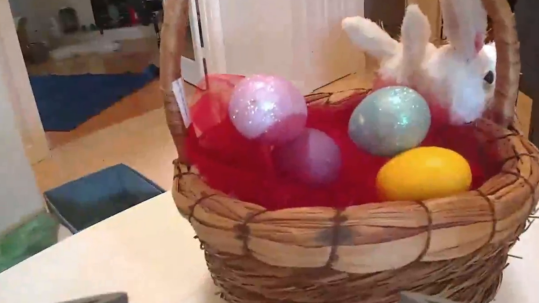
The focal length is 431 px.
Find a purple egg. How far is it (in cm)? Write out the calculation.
Location: (309, 158)
Edges: (294, 141), (337, 177)
Apparent span = √((337 - 294)² + (177 - 141)²) = 56 px
Physical span ≈ 3.5 cm
Distance = focal length × physical span / apparent span = 431 × 3.5 / 56 = 26.9 cm
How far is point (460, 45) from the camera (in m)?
0.283
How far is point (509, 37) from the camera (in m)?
0.255
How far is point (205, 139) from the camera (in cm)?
27.2
